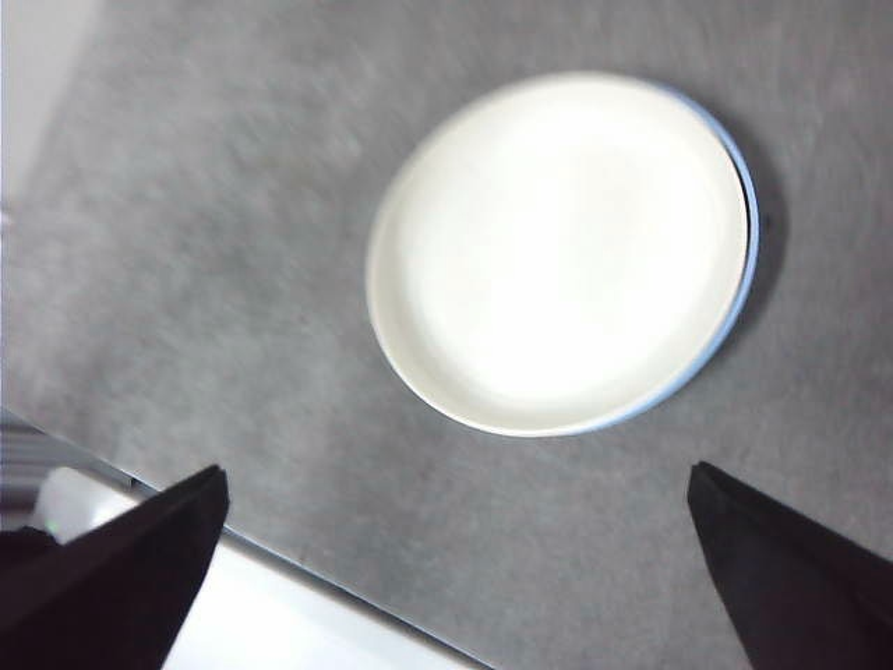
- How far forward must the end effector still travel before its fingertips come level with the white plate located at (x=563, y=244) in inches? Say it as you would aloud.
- ten inches
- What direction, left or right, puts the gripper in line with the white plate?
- right
